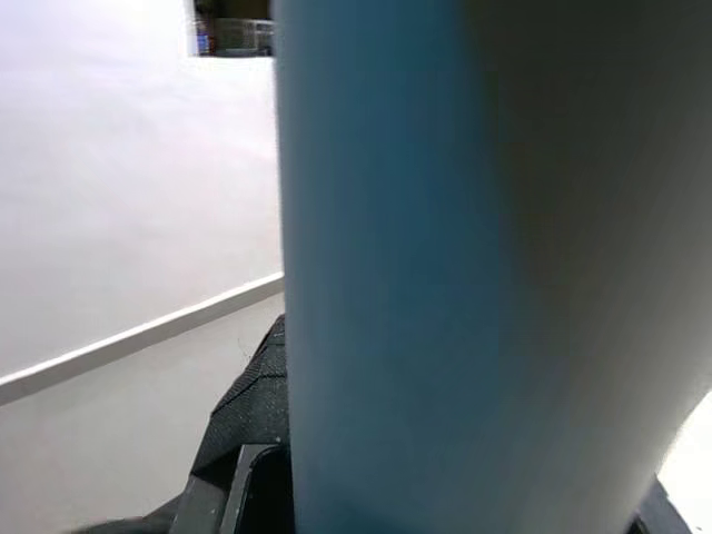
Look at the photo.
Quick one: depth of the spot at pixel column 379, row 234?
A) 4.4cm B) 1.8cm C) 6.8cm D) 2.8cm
A)
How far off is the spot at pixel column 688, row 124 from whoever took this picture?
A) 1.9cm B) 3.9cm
B)
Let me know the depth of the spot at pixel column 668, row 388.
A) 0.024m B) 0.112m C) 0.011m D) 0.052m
D)
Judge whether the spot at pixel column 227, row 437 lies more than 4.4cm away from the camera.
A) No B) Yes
B)
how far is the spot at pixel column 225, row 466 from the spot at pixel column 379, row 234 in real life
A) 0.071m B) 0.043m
B)
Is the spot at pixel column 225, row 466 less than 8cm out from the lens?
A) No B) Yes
B)
